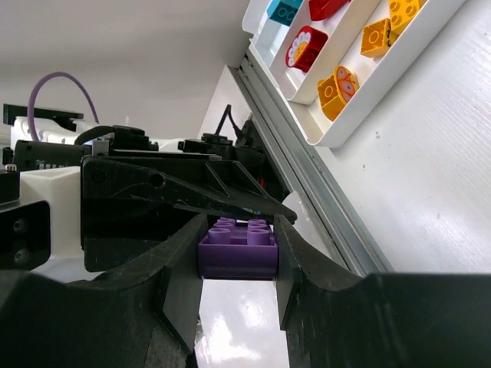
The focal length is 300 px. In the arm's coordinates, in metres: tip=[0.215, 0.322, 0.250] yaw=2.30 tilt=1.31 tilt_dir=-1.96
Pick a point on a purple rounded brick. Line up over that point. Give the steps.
Purple rounded brick: at (258, 237)
Going straight down, the gripper lands at: (240, 220)
Error right in the picture: about 0.025 m
Error up in the picture: about -0.009 m
Picture right, in the arm's axes = (cos(yaw), sin(yaw)) = (cos(2.30), sin(2.30)) = (-0.666, 0.746)
Picture up, in the arm's axes = (-sin(yaw), cos(yaw)) = (-0.746, -0.666)
Move = error right * picture right + error up * picture up = 0.025 * (-0.666, 0.746) + (-0.009) * (-0.746, -0.666) = (-0.010, 0.025) m
New position = tip + move = (0.215, 0.322) + (-0.010, 0.025) = (0.205, 0.347) m
Distance to move = sqrt((-0.010)^2 + 0.025^2) = 0.027 m
Lined up to begin with (within 0.02 m)? 0.027 >= 0.02, so no
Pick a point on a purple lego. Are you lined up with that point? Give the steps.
Purple lego: at (235, 251)
Going straight down, the gripper lands at: (240, 220)
Error right in the picture: about 0.027 m
Error up in the picture: about -0.013 m
Picture right, in the arm's axes = (cos(yaw), sin(yaw)) = (cos(2.30), sin(2.30)) = (-0.666, 0.746)
Picture up, in the arm's axes = (-sin(yaw), cos(yaw)) = (-0.746, -0.666)
Move = error right * picture right + error up * picture up = 0.027 * (-0.666, 0.746) + (-0.013) * (-0.746, -0.666) = (-0.008, 0.029) m
New position = tip + move = (0.215, 0.322) + (-0.008, 0.029) = (0.207, 0.351) m
Distance to move = sqrt((-0.008)^2 + 0.029^2) = 0.030 m
Lined up (within 0.02 m)? 0.030 >= 0.02, so no
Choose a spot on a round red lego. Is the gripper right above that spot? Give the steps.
Round red lego: at (309, 41)
Going straight down, the gripper lands at: (240, 220)
Error right in the picture: about -0.145 m (as if seen from straight overhead; perspective puts the point's pixel right of the landing spot)
Error up in the picture: about 0.255 m
Picture right, in the arm's axes = (cos(yaw), sin(yaw)) = (cos(2.30), sin(2.30)) = (-0.666, 0.746)
Picture up, in the arm's axes = (-sin(yaw), cos(yaw)) = (-0.746, -0.666)
Move = error right * picture right + error up * picture up = -0.145 * (-0.666, 0.746) + 0.255 * (-0.746, -0.666) = (-0.094, -0.278) m
New position = tip + move = (0.215, 0.322) + (-0.094, -0.278) = (0.121, 0.044) m
Distance to move = sqrt((-0.094)^2 + (-0.278)^2) = 0.293 m
Lined up (within 0.02 m)? 0.293 >= 0.02, so no
